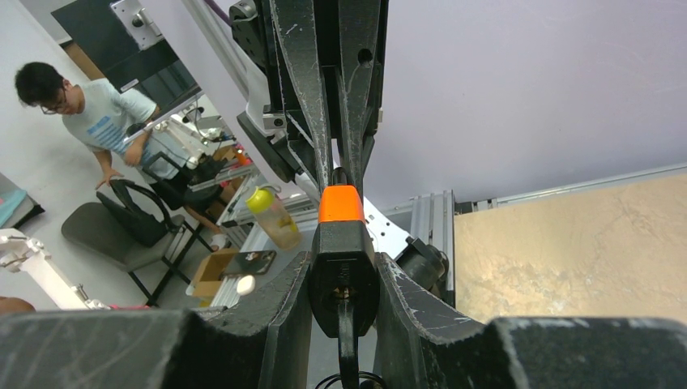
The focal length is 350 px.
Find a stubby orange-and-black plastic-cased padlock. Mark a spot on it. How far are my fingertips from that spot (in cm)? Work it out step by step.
Where the fingertips would meet: pixel (345, 261), depth ≈ 14.8 cm
Stubby orange-and-black plastic-cased padlock: pixel (344, 267), depth ≈ 11.0 cm
Ahead = object depth - fingertip depth = 11.0 - 14.8 = -3.8 cm
Right of the fingertips ≈ 0.0 cm
Down from the fingertips ≈ -0.5 cm
Distance = √(ahead² + right² + down²) = √((-3.8)² + 0.0² + (-0.5)²) = 3.8 cm
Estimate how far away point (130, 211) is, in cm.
214.2
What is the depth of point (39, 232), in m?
1.980
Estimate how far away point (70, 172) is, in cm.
219.6
